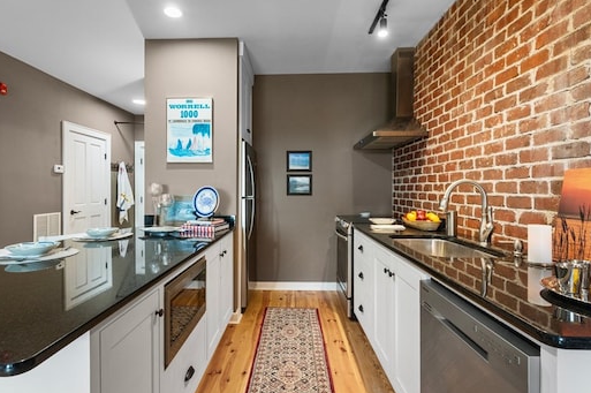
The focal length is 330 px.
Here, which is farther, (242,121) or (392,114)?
(392,114)

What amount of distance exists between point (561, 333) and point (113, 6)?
10.7ft

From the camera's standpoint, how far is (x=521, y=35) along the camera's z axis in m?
1.80

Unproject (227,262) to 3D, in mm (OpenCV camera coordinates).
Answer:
(-566, 546, 2695)

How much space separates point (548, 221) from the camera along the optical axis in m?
1.59

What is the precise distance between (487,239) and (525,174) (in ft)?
1.42

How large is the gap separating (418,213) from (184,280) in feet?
7.28

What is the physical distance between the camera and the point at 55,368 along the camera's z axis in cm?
75

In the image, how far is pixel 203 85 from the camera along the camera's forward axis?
10.0 feet

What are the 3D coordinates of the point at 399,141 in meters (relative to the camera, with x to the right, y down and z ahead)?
(1.02, -0.54, 3.35)

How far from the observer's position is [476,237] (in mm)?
2173

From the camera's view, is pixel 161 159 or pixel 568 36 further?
pixel 161 159

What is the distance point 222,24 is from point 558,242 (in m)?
2.76

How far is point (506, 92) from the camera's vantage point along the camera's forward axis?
1914mm

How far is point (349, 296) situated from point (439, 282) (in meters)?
1.88

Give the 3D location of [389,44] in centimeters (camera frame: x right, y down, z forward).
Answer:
(91, -147, 331)

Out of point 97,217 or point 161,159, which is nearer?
point 161,159

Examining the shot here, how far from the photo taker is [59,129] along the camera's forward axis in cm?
420

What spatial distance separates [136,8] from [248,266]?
240 centimetres

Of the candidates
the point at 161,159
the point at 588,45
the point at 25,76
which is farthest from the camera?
the point at 25,76

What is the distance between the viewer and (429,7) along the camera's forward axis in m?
2.63

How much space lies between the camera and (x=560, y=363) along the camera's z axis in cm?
73

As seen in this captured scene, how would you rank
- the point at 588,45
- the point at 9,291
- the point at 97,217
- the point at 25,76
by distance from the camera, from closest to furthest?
1. the point at 9,291
2. the point at 588,45
3. the point at 25,76
4. the point at 97,217
